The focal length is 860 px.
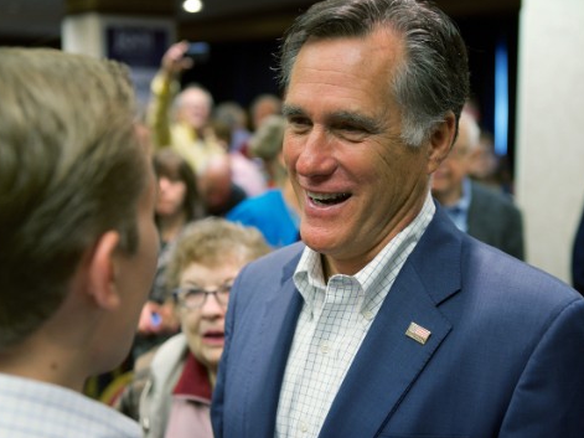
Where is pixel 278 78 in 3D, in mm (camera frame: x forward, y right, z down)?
(1896, -30, -308)

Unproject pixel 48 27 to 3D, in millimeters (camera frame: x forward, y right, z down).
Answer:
(16759, -4670, -3673)

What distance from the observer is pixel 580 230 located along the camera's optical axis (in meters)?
3.40

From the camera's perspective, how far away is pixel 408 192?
1.65 meters

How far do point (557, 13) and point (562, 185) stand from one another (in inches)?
33.6

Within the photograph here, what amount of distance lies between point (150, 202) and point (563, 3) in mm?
3635

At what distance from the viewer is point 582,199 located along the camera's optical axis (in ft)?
14.1

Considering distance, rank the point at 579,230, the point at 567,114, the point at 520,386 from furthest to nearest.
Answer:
1. the point at 567,114
2. the point at 579,230
3. the point at 520,386

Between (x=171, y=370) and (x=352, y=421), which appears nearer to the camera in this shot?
(x=352, y=421)

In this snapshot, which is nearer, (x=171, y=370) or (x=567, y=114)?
(x=171, y=370)

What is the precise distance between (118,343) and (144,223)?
0.48 feet

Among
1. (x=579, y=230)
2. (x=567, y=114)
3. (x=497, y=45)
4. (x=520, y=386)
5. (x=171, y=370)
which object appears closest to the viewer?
(x=520, y=386)

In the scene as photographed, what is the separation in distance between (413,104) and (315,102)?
0.18 meters

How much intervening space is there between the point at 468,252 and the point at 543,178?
2895 millimetres

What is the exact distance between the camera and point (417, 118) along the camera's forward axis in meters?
1.62

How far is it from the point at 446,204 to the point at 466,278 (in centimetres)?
230

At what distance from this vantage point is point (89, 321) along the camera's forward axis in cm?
97

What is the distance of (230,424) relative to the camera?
1728 mm

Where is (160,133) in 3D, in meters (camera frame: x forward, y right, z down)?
(5.78, -0.88, -0.57)

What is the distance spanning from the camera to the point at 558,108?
14.0 feet

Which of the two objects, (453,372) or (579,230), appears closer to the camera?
(453,372)

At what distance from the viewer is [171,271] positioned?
2511mm

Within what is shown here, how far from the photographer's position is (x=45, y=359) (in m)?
0.94
